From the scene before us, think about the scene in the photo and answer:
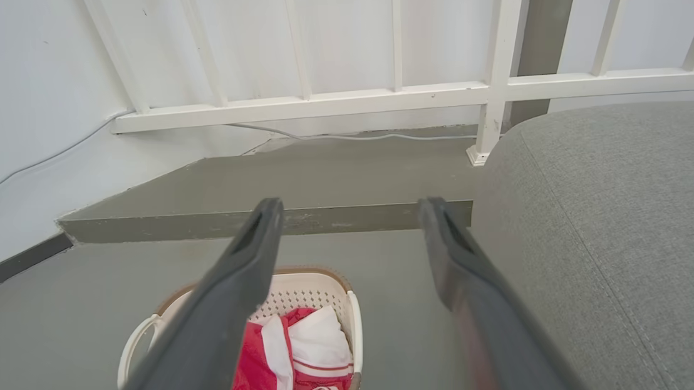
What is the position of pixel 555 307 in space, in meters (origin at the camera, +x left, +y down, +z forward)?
(-0.168, 0.091, 0.285)

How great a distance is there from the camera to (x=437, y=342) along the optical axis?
554 millimetres

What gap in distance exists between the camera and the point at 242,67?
0.935 m

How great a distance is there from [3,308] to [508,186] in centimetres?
99.7

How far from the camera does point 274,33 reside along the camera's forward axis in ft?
2.909

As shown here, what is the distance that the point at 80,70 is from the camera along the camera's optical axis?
2.303ft

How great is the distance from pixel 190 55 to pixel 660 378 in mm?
964

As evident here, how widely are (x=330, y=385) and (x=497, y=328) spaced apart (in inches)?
18.51

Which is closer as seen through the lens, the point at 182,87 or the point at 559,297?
the point at 559,297

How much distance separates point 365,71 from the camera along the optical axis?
95.4 centimetres

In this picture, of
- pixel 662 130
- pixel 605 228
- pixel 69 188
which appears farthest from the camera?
pixel 69 188

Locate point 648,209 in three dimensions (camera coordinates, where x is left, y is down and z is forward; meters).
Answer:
(-0.241, 0.012, 0.277)

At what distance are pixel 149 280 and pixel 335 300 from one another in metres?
0.446

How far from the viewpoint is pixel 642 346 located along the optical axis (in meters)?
0.218

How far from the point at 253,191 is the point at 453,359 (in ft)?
1.760

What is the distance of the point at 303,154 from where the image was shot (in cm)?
92.6

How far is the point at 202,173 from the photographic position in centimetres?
90.4

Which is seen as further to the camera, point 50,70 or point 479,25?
point 479,25

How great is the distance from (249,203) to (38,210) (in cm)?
48.5

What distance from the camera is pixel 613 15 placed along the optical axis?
622 millimetres

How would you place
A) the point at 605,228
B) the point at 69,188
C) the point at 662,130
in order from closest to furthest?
the point at 605,228
the point at 662,130
the point at 69,188

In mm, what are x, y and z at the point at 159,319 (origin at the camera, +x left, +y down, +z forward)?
(262, 174, 484)

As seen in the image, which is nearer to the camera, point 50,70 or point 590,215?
point 590,215
